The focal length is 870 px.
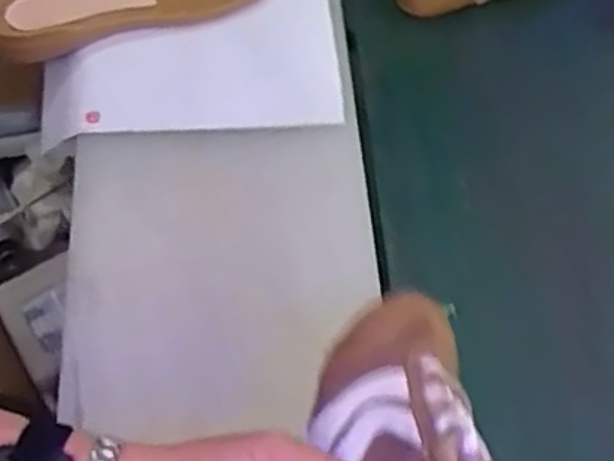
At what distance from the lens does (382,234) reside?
77.3cm

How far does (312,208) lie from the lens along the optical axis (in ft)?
2.603

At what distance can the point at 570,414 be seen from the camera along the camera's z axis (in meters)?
0.693

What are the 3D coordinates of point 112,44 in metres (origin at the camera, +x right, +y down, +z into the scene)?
(-0.177, -0.169, 0.774)

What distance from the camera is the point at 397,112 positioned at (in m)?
0.833

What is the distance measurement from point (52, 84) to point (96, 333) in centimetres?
23.5

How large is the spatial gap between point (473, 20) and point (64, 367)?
0.533 meters

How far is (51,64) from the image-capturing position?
2.511 ft

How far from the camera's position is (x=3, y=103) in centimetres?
132.0

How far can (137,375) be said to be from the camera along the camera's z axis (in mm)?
842

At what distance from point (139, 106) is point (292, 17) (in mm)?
169

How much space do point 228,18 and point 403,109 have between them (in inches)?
7.39

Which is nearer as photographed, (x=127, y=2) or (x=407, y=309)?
(x=407, y=309)

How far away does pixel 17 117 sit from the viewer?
1.333m

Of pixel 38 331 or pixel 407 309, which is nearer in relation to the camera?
pixel 407 309

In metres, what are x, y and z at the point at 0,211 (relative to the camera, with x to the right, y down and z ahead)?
(-0.441, -0.028, 1.243)

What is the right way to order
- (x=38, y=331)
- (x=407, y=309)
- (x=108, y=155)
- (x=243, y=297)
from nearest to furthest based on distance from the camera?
(x=407, y=309)
(x=108, y=155)
(x=243, y=297)
(x=38, y=331)

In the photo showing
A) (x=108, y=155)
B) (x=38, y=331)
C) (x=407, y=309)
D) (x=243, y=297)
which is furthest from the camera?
(x=38, y=331)

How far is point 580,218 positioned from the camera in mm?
808

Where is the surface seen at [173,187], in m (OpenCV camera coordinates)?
(-0.119, -0.039, 0.774)

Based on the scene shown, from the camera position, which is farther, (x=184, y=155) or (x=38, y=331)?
(x=38, y=331)

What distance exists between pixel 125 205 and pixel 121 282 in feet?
0.254

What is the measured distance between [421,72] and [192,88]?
233 millimetres
